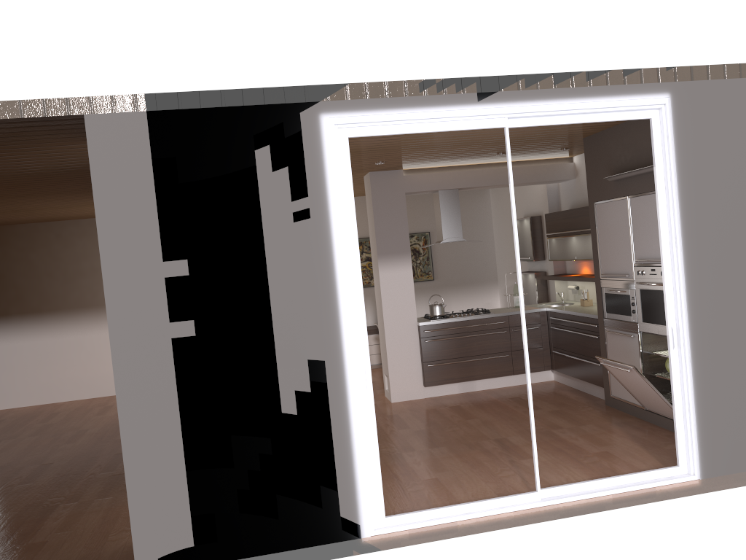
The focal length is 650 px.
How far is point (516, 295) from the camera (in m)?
8.09
